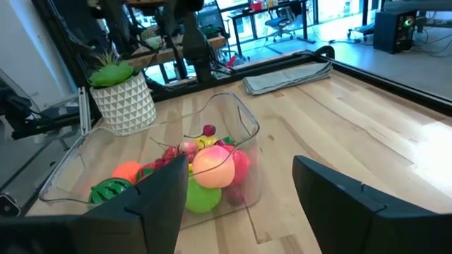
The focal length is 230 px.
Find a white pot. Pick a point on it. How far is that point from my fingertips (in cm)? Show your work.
Where the fingertips would meet: at (247, 166), depth ≈ 10.9 cm
White pot: at (124, 102), depth ≈ 54.3 cm
Ahead = object depth - fingertip depth = 54.3 - 10.9 = 43.4 cm
Right of the fingertips ≈ -24.7 cm
Down from the fingertips ≈ -7.6 cm
Total distance = √(ahead² + right² + down²) = √(43.4² + (-24.7)² + (-7.6)²) = 50.5 cm
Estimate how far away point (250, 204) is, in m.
0.304
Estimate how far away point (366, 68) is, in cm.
280.5
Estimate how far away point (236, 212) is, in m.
0.301
